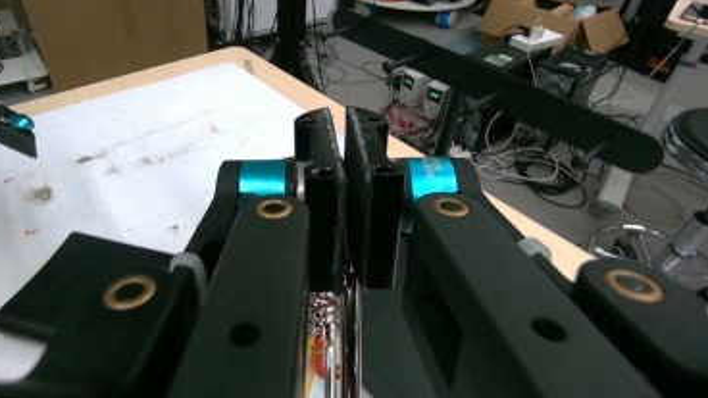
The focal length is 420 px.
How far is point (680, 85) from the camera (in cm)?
134.4
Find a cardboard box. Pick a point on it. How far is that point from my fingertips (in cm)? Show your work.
Where the fingertips would meet: pixel (336, 191), depth ~ 11.2 cm
Cardboard box: pixel (524, 6), depth ~ 226.6 cm
Ahead = object depth - fingertip depth = 226.6 - 11.2 = 215.4 cm
Right of the fingertips ~ 119.4 cm
Down from the fingertips ~ -88.0 cm
Straight-line distance = sqrt(ahead**2 + right**2 + down**2) = sqrt(215.4**2 + 119.4**2 + (-88.0)**2) = 261.5 cm
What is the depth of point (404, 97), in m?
1.88
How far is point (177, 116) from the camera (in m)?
0.57
